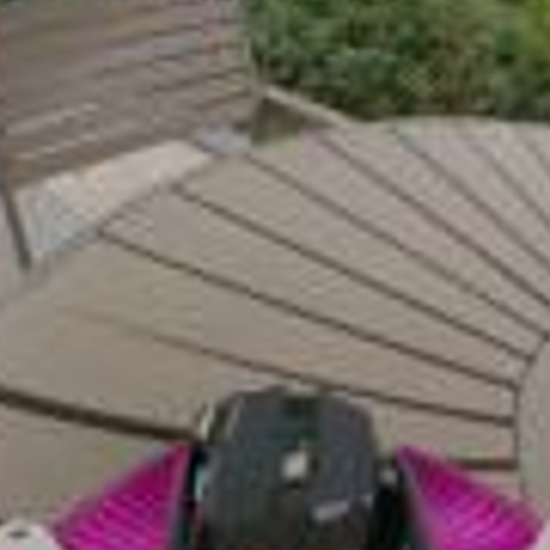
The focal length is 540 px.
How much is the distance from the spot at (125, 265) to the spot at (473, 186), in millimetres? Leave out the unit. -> 270
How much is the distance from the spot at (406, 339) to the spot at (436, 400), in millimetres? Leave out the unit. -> 42
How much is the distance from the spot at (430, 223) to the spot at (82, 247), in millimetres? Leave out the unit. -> 236
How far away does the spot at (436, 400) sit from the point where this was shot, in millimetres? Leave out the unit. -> 241
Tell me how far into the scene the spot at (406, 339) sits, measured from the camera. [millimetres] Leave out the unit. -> 273
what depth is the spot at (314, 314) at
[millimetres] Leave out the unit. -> 287
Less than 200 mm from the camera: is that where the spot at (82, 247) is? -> no
